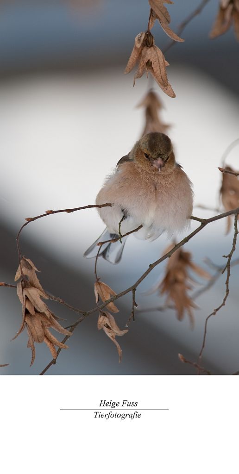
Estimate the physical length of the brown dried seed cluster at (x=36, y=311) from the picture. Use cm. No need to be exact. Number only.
7
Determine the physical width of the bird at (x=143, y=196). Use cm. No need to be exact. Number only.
8
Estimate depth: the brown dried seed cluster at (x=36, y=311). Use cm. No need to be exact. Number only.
44
